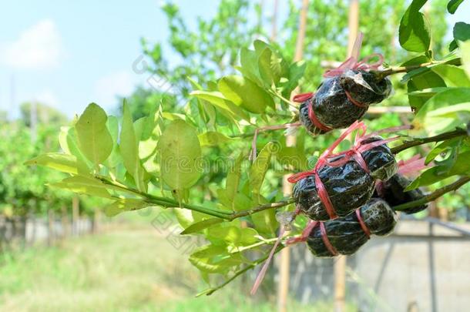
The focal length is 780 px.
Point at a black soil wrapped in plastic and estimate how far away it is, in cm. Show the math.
Pixel: (345, 183)
Edges: (299, 208), (394, 157)
Apparent size = √((394 - 299)² + (208 - 157)²) = 108 px
Real size ≈ 9.7 cm
Distance from the camera = focal length × real size / apparent size = 780 × 9.7 / 108 = 70.1 cm
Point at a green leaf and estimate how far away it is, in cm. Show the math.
Pixel: (131, 149)
Edges: (124, 102), (139, 189)
Apparent size = √((139 - 124)² + (189 - 102)²) = 88 px
Real size ≈ 7.6 cm
Distance from the camera = focal length × real size / apparent size = 780 × 7.6 / 88 = 67.4 cm
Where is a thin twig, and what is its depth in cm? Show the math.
Pixel: (240, 273)
Edges: (200, 293), (284, 246)
Apparent size = √((284 - 200)² + (293 - 246)²) = 96 px
Real size ≈ 10.0 cm
Distance from the camera = focal length × real size / apparent size = 780 × 10.0 / 96 = 81.2 cm
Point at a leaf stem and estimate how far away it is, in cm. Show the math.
Pixel: (193, 207)
Edges: (96, 178), (290, 202)
Apparent size = √((290 - 96)² + (202 - 178)²) = 195 px
Real size ≈ 17.5 cm
Distance from the camera = focal length × real size / apparent size = 780 × 17.5 / 195 = 70.0 cm
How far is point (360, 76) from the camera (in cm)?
71.1
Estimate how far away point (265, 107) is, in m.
0.809
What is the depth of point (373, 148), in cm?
70.3
